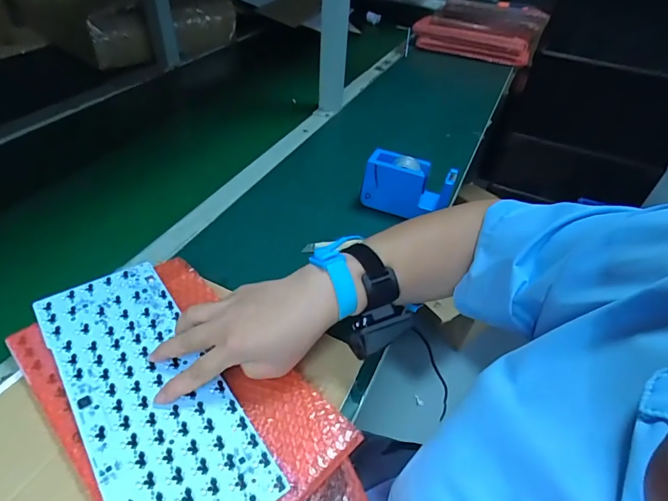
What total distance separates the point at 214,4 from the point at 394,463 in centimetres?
133.1

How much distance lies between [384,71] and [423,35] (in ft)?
0.94

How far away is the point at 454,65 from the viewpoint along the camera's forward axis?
1255mm

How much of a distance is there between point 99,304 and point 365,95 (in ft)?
2.62

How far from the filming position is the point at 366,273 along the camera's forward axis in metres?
0.40

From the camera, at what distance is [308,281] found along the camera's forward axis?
39.0 centimetres

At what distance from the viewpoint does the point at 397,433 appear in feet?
3.92

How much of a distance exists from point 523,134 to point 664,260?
4.888ft

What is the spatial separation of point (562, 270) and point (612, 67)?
1393 millimetres

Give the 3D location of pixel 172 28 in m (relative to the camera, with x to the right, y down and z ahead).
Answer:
(-0.385, -0.530, 1.013)

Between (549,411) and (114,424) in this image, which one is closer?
(549,411)

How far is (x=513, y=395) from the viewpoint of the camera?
0.27 m

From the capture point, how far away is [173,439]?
361 mm

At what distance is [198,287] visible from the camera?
0.49 m

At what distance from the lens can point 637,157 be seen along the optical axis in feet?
4.81

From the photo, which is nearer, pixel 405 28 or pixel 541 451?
pixel 541 451

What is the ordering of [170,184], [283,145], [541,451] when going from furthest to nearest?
[170,184] > [283,145] > [541,451]

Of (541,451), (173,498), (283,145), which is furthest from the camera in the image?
(283,145)

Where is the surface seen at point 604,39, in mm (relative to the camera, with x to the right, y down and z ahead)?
(826, -644, 1300)

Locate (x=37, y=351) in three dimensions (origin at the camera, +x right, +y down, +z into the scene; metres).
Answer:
(-0.290, 0.098, 0.415)

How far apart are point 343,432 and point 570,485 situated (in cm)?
20.3

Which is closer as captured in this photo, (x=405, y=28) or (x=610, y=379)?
(x=610, y=379)

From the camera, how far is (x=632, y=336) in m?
0.24
